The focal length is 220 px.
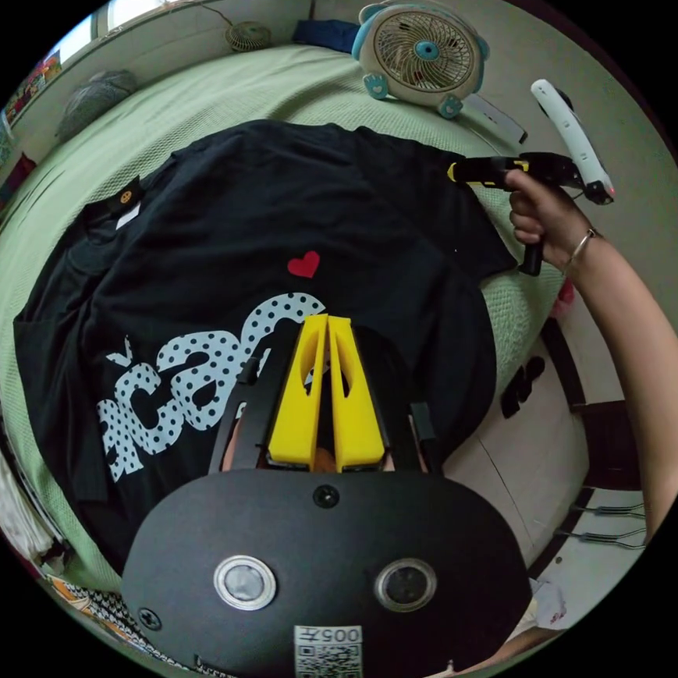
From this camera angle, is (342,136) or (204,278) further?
(342,136)

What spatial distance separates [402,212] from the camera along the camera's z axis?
9.23 inches

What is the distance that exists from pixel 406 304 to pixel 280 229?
15.2 centimetres

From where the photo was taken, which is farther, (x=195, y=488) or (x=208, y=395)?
(x=208, y=395)

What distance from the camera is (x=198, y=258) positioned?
0.187 meters

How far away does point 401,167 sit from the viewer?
0.823 ft

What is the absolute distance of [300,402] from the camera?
0.077m

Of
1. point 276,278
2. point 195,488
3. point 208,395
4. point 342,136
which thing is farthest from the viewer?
point 342,136

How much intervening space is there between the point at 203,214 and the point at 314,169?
0.143 m

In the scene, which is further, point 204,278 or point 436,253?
point 436,253

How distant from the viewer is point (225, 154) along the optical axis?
0.640ft

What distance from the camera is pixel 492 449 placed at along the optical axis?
2.940ft

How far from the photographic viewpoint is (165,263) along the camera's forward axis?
177 millimetres

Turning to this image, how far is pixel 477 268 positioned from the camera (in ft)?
0.820

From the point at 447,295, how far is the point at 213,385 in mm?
255

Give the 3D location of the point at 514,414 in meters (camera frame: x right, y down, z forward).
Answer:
(0.967, 0.420, 0.941)

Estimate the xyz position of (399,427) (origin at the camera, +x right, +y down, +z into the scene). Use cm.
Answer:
(2.1, 3.1, 7.1)

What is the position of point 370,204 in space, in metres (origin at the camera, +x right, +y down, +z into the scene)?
(0.039, -0.158, 0.227)

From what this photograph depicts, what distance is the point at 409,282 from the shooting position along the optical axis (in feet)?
0.730

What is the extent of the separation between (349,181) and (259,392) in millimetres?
263

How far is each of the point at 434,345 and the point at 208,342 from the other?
8.76 inches

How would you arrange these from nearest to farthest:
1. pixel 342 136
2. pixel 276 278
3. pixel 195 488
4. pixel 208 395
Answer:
pixel 195 488 → pixel 208 395 → pixel 276 278 → pixel 342 136

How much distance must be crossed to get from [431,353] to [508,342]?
0.141m
